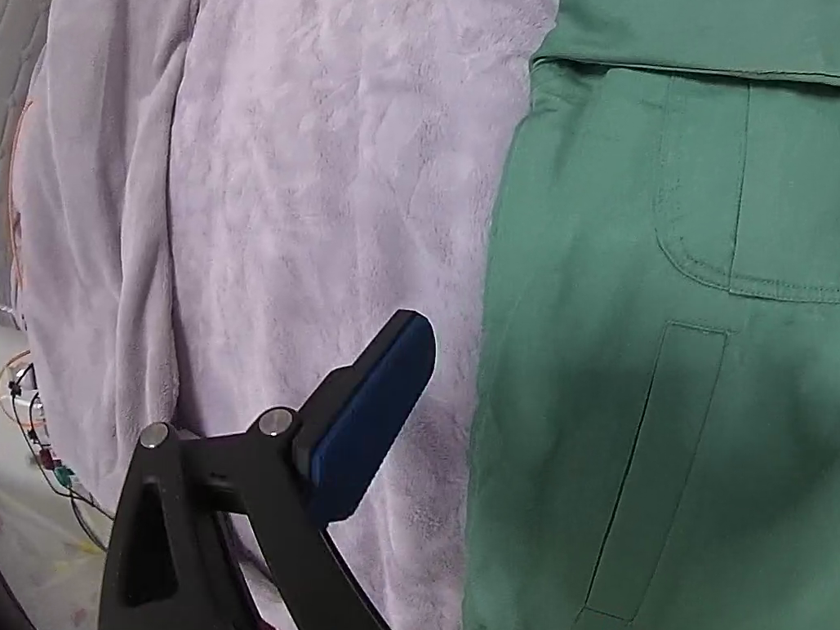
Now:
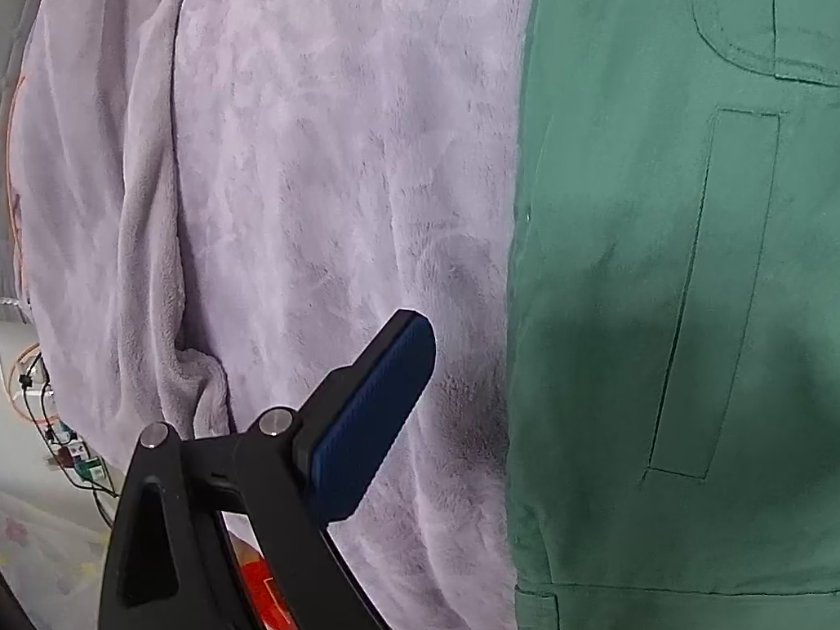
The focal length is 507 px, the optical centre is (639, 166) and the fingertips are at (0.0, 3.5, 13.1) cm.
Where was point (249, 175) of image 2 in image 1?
[238, 292]
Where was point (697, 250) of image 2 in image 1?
[635, 451]
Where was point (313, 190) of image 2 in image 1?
[297, 324]
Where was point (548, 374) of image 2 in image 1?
[501, 525]
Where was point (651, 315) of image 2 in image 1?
[590, 499]
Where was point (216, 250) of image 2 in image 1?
[209, 347]
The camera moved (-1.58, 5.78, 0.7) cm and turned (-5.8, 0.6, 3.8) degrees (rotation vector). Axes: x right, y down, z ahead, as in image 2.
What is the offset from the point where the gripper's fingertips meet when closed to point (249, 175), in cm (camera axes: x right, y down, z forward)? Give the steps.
Same point in image 1: (238, 292)
Lens distortion: too large to triangulate
Depth by eye ≈ 20.7 cm
Right of the camera ≈ -20.4 cm
Down from the camera ≈ 0.4 cm
Offset = (right, down, depth) - fingertips = (-20.4, 0.4, 20.7) - (0.0, 3.5, 13.1) = (-20.4, -3.1, 7.6) cm
Between the fingers? no
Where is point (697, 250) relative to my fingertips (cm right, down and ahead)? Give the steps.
Same point in image 1: (635, 451)
Lens distortion: too large to triangulate
Depth by eye ≈ 16.8 cm
Right of the camera = (x - centre x) × depth / focal length = (697 - 639) × 16.8 / 507 = 1.9 cm
Down from the camera = (y - centre y) × depth / focal length = (250 - 166) × 16.8 / 507 = 2.8 cm
Offset = (right, down, depth) - fingertips = (1.9, 2.8, 16.8) - (0.0, 3.5, 13.1) = (1.9, -0.7, 3.7) cm
Between the fingers? no
